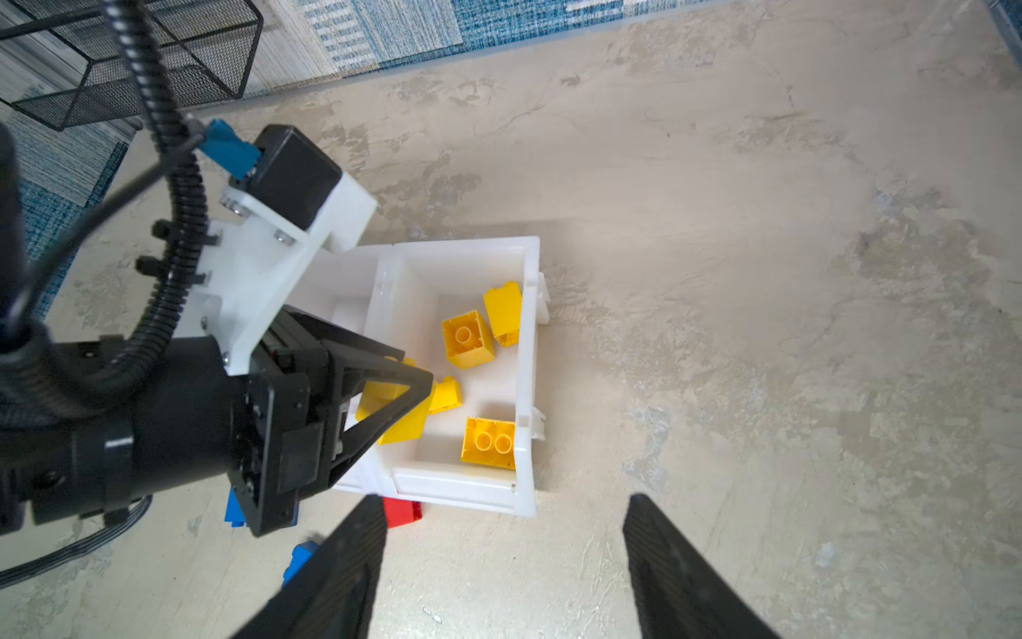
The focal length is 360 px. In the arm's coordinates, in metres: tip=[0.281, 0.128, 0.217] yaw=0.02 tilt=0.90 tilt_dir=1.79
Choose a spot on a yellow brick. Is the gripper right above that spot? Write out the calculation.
Yellow brick: at (502, 300)
Where the gripper would land: (568, 492)
Offset right in the picture ≈ -0.041 m
Offset up in the picture ≈ 0.139 m
Picture right, in the arm's axes = (cos(yaw), sin(yaw)) = (cos(0.02), sin(0.02)) = (1.000, 0.020)
Picture up, in the arm's axes = (-sin(yaw), cos(yaw)) = (-0.020, 1.000)
Move = offset right * picture right + offset up * picture up = -0.041 * (1.000, 0.020) + 0.139 * (-0.020, 1.000) = (-0.044, 0.138) m
Target = tip + move = (0.281, 0.128) + (-0.044, 0.138) = (0.237, 0.266) m
Length of the move = sqrt((-0.044)^2 + 0.138^2) = 0.145 m
Lined up (within 0.02 m)? 0.145 >= 0.02, so no
